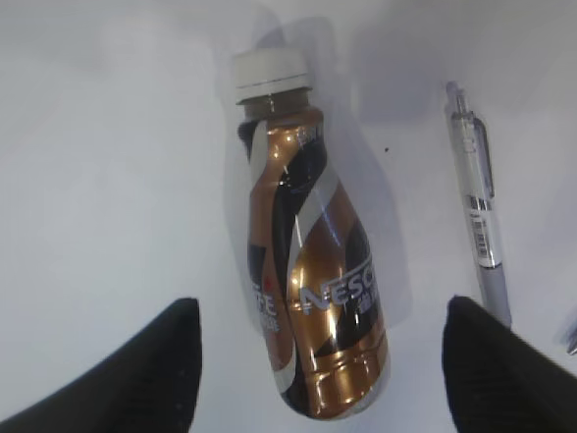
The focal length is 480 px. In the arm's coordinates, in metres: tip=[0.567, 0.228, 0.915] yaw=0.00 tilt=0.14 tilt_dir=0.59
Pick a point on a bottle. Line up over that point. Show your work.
Bottle: pixel (310, 264)
Going straight down, the gripper lands at: (297, 226)
Error right in the picture ≈ 0.004 m
Error up in the picture ≈ -0.015 m
Picture right, in the arm's axes = (cos(yaw), sin(yaw)) = (cos(0.00), sin(0.00)) = (1.000, 0.000)
Picture up, in the arm's axes = (-sin(yaw), cos(yaw)) = (0.000, 1.000)
Move = error right × picture right + error up × picture up = 0.004 × (1.000, 0.000) + (-0.015) × (0.000, 1.000) = (0.004, -0.015) m
Target = tip + move = (0.567, 0.228) + (0.004, -0.015) = (0.571, 0.213) m
Length of the move = √(0.004² + (-0.015)²) = 0.016 m
Already lined up (within 0.02 m)? 0.016 < 0.02, so yes
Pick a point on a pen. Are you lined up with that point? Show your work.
Pen: pixel (469, 141)
Going straight down, the gripper lands at: (297, 226)
Error right in the picture ≈ 0.088 m
Error up in the picture ≈ 0.027 m
Picture right, in the arm's axes = (cos(yaw), sin(yaw)) = (cos(0.00), sin(0.00)) = (1.000, 0.000)
Picture up, in the arm's axes = (-sin(yaw), cos(yaw)) = (0.000, 1.000)
Move = error right × picture right + error up × picture up = 0.088 × (1.000, 0.000) + 0.027 × (0.000, 1.000) = (0.088, 0.027) m
Target = tip + move = (0.567, 0.228) + (0.088, 0.027) = (0.655, 0.255) m
Length of the move = √(0.088² + 0.027²) = 0.092 m
Lined up (within 0.02 m)? 0.092 ≥ 0.02, so no
